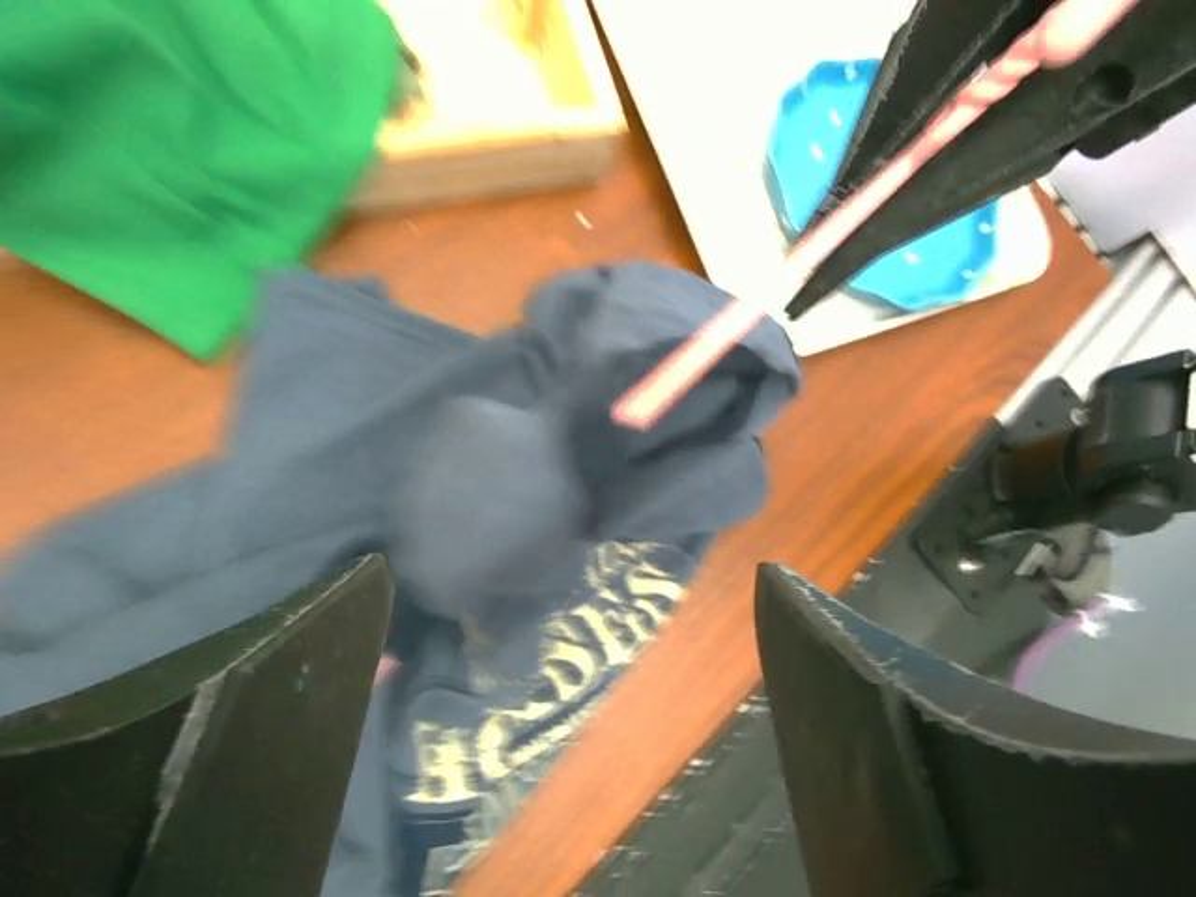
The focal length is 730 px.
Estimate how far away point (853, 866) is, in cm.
9.0
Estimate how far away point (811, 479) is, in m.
0.469
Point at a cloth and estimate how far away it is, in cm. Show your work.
Pixel: (542, 531)
Opposite edges: (241, 399), (603, 692)
Span in the image = √((603 - 241)² + (692 - 399)²) = 466 px
True span ≈ 23.6 cm
Distance = focal length × true span / span in the image = 730 × 23.6 / 466 = 37.0 cm
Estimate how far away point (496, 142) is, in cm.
39.6
